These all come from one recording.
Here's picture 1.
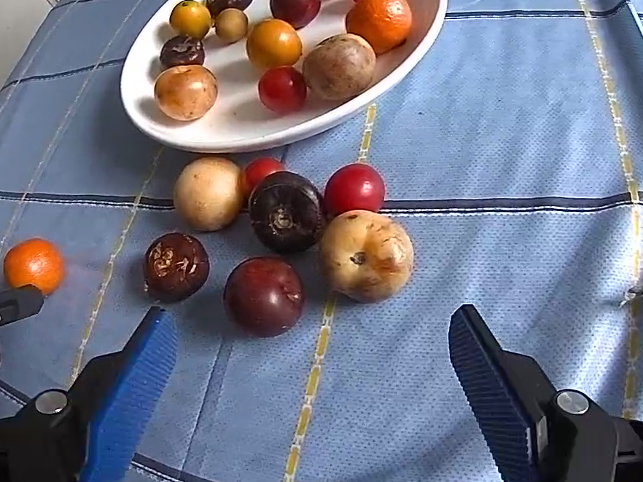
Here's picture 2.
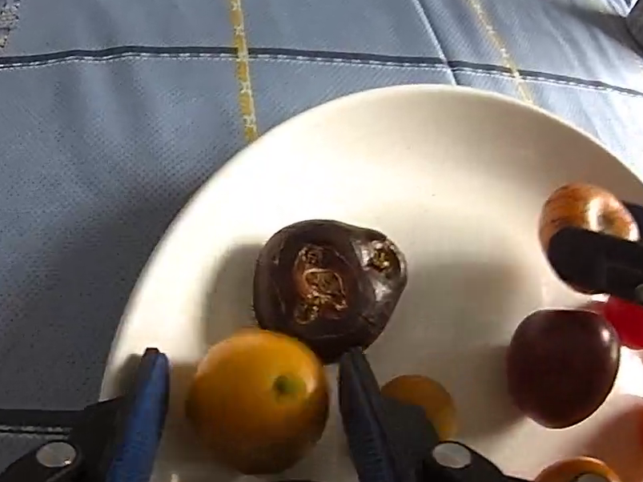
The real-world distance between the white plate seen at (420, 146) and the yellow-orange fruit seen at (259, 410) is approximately 11.7 centimetres.
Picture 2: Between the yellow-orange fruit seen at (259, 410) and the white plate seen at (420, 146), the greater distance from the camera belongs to the white plate.
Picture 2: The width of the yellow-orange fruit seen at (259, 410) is 3.4 centimetres.
